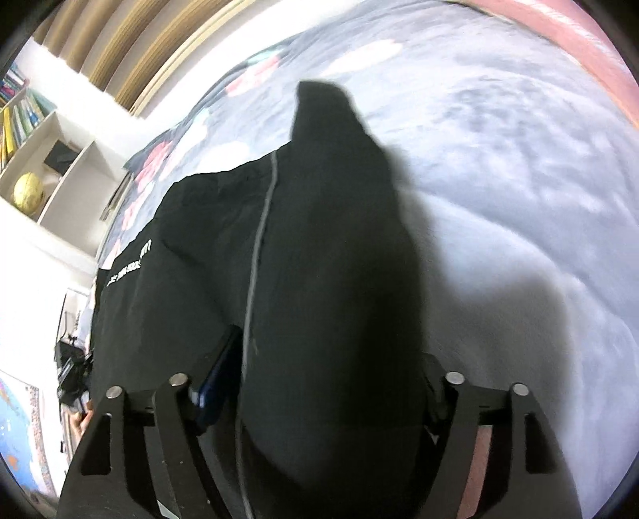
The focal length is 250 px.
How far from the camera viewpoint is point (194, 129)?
63.9 cm

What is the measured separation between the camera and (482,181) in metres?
0.148

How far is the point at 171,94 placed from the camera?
2.252ft

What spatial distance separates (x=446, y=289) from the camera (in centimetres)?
13.8

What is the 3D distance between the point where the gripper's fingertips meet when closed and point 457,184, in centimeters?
14.7

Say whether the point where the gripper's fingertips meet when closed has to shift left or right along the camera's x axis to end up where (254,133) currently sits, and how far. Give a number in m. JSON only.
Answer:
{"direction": "left", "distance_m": 0.119}

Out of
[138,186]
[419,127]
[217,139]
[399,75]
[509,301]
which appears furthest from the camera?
[138,186]

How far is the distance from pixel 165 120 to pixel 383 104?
1.053 m

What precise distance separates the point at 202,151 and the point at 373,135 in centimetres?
46.5

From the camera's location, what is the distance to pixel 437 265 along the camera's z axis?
147 millimetres

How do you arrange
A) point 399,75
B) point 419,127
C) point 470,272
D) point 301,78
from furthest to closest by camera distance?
point 301,78, point 399,75, point 419,127, point 470,272

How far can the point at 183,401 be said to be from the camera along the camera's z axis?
0.202 feet

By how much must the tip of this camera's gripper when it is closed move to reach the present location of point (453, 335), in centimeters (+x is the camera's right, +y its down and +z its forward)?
(7.7, 0.5, -0.5)

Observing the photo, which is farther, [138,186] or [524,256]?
[138,186]

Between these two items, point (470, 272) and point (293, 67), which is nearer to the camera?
point (470, 272)

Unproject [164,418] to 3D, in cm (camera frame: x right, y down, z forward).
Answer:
(-4.4, 4.3, 4.9)

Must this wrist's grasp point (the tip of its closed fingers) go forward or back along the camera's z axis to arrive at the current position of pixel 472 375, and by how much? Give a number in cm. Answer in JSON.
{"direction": "back", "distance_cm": 2.2}

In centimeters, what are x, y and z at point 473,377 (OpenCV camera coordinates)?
(8.6, 6.2, 10.7)

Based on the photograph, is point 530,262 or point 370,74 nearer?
point 530,262

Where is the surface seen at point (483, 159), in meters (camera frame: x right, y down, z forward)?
(0.133, -0.086, 0.152)

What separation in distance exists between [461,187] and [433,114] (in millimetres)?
105

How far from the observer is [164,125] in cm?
82.0

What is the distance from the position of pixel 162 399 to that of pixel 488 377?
0.494 ft

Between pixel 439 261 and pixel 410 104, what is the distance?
7.69 inches

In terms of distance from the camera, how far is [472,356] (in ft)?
0.369

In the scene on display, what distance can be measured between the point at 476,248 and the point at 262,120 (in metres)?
0.426

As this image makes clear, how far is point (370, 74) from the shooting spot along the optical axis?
0.940 feet
